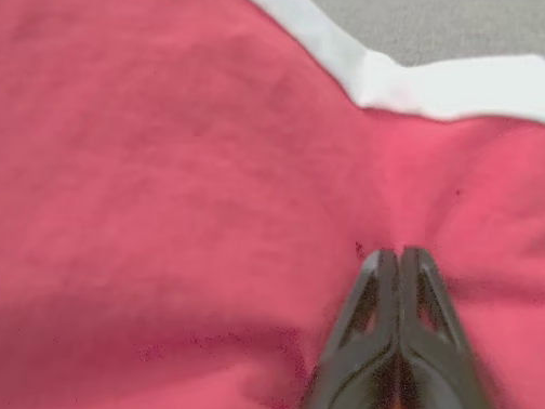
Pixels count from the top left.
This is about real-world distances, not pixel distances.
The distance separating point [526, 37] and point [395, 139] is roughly 8 cm.
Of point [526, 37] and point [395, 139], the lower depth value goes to point [395, 139].
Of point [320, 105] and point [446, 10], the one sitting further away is point [446, 10].
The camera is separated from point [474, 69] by 13 cm.
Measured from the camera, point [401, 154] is 13 cm away.
